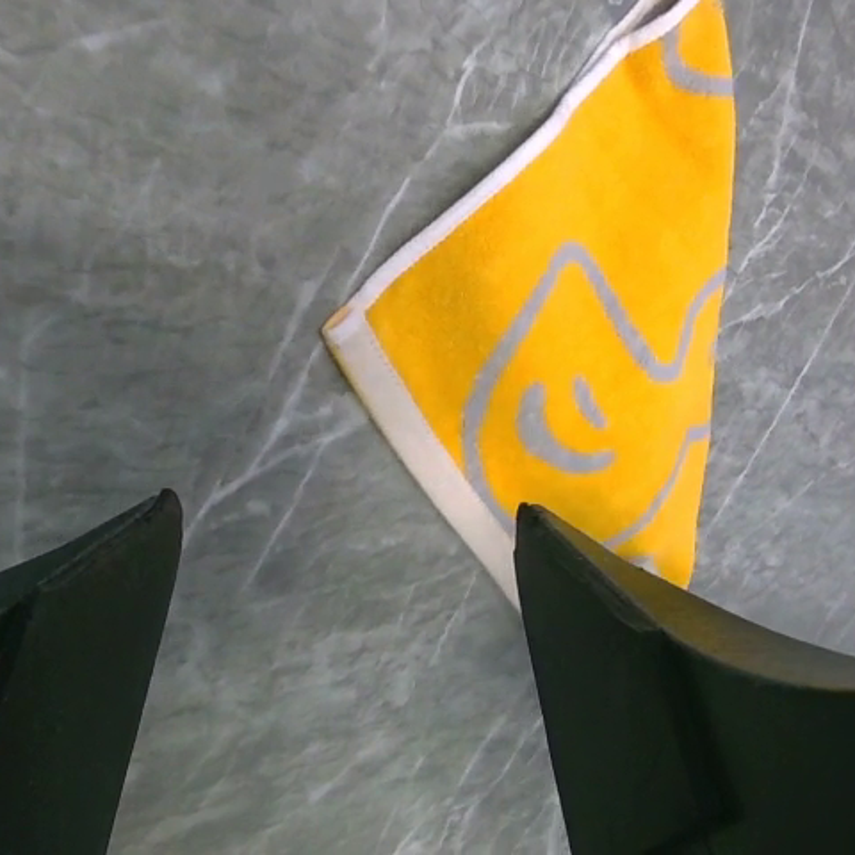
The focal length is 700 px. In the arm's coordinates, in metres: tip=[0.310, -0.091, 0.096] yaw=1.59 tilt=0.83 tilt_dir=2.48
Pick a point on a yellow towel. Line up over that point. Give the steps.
Yellow towel: pixel (524, 351)
Spot straight below the gripper: (202, 426)
Error right in the picture ≈ 0.122 m
Error up in the picture ≈ 0.016 m
Picture right, in the arm's axes = (cos(yaw), sin(yaw)) = (cos(1.59), sin(1.59)) = (-0.019, 1.000)
Picture up, in the arm's axes = (-sin(yaw), cos(yaw)) = (-1.000, -0.019)
Move = error right × picture right + error up × picture up = 0.122 × (-0.019, 1.000) + 0.016 × (-1.000, -0.019) = (-0.018, 0.122) m
Goal = tip + move = (0.310, -0.091) + (-0.018, 0.122) = (0.292, 0.031) m
Distance to move = √((-0.018)² + 0.122²) = 0.123 m
Lined up before the move (within 0.02 m)? 0.123 ≥ 0.02, so no
